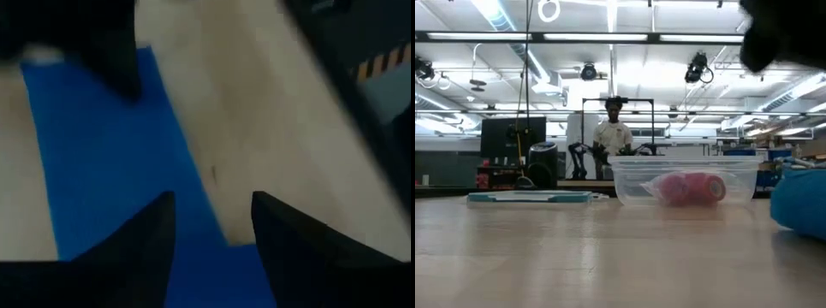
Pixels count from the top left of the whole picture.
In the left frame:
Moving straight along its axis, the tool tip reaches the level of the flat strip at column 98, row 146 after 9 cm.
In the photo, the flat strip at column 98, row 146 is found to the left of the gripper.
